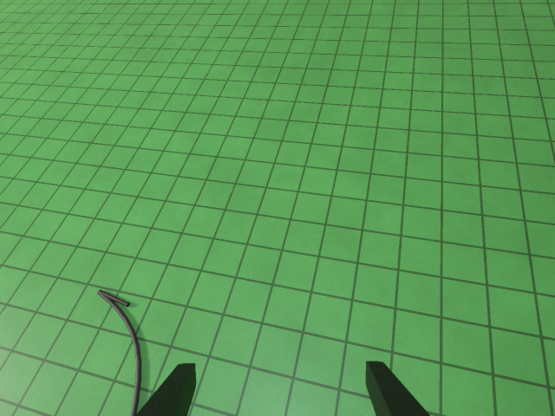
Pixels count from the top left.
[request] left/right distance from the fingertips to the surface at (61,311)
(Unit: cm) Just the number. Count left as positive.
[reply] 19.0
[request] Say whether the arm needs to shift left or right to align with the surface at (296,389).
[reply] right
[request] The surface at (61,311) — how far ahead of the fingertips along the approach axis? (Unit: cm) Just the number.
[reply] 19.6
